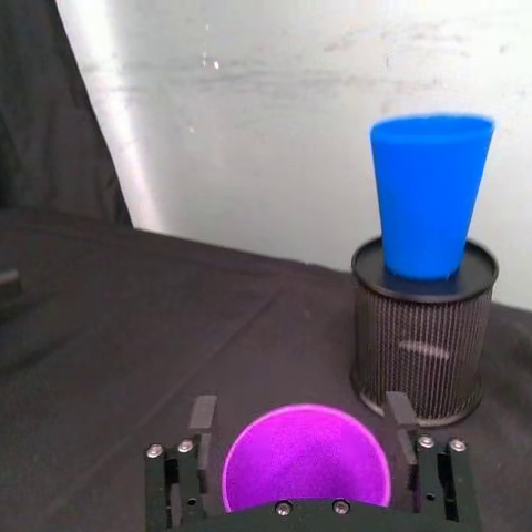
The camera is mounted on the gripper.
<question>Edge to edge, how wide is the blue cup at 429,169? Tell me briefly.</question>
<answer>Just about 5.0 centimetres.</answer>
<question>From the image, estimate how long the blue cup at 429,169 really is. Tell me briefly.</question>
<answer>Approximately 9.7 centimetres.</answer>
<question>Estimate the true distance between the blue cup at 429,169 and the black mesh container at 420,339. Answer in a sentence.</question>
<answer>It's about 9.4 centimetres.</answer>
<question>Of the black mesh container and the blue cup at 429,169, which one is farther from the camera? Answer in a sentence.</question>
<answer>That's the black mesh container.</answer>
